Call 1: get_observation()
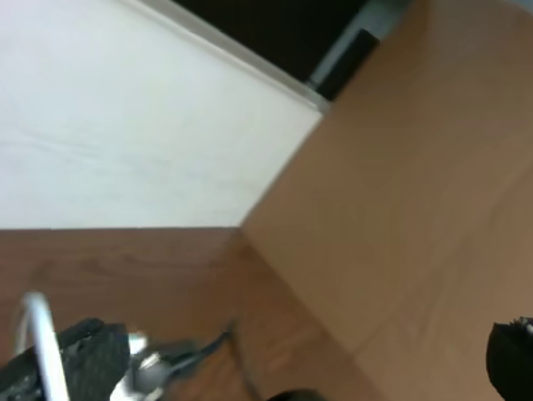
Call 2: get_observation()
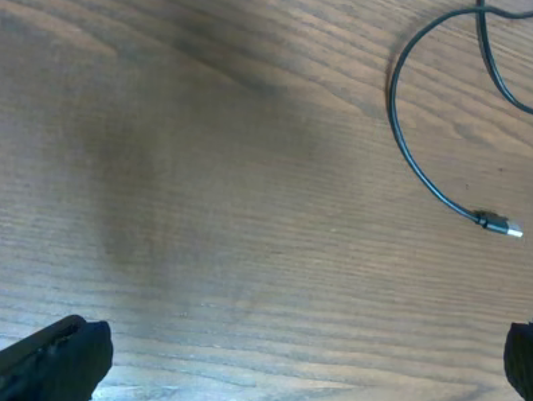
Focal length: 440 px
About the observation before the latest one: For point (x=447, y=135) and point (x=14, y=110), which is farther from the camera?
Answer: Point (x=447, y=135)
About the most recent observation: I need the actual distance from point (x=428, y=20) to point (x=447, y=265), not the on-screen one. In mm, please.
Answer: 190 millimeters
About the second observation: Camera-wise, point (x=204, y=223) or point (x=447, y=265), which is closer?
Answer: Point (x=204, y=223)
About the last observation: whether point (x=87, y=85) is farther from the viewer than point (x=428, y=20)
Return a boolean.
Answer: False
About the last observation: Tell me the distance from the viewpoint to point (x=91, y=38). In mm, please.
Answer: 259 millimeters
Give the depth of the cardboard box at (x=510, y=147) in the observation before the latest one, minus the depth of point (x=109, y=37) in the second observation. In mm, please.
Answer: 533 millimeters
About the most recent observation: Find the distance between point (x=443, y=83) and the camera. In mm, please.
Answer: 325 millimeters
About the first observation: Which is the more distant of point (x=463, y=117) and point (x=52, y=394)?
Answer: Point (x=463, y=117)
